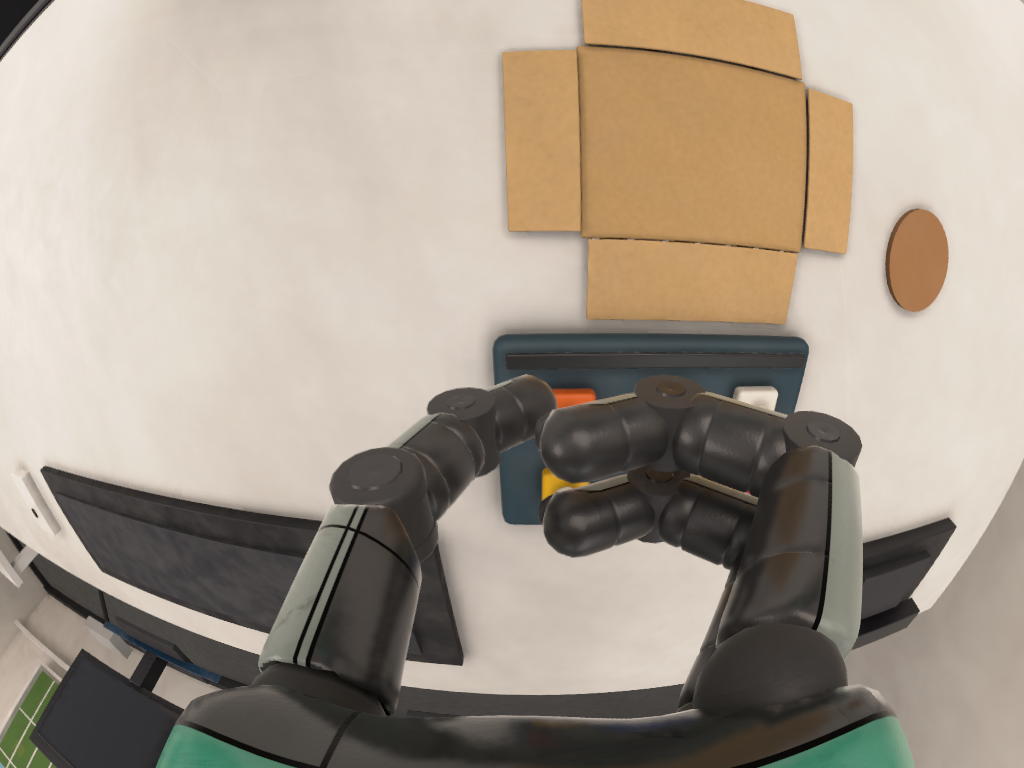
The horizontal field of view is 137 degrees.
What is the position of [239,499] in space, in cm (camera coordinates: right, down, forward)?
(-31.7, 13.4, 41.5)

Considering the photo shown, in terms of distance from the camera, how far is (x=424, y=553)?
86 millimetres

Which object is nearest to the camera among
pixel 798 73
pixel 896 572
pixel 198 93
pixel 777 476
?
pixel 777 476

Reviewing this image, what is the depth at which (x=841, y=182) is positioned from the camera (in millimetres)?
241

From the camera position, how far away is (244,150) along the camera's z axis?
25.7cm

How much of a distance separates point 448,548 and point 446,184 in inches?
13.56

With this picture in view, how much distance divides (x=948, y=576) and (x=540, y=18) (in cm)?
112.9

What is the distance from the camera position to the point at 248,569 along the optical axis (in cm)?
43.5

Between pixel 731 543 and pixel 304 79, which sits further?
pixel 304 79

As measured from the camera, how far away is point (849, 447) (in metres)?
0.061

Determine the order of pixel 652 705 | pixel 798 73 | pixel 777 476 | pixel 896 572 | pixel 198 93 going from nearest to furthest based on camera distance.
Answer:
pixel 777 476
pixel 798 73
pixel 198 93
pixel 896 572
pixel 652 705

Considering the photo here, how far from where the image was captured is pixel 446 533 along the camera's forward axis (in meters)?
0.411

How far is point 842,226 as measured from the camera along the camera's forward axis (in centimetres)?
25.7

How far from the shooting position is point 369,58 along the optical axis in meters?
0.230

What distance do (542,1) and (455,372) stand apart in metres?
0.289

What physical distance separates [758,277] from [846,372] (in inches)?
5.84

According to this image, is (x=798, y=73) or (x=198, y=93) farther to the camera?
(x=198, y=93)

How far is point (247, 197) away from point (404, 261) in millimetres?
148

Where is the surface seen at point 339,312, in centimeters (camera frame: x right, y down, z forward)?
(-13.6, -5.6, 31.5)

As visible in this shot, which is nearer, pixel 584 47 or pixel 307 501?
pixel 584 47

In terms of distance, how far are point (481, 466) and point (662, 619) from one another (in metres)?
0.506

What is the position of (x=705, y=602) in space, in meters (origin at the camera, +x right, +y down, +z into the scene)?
(0.246, 0.278, 0.456)

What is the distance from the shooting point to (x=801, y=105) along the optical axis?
22.1cm
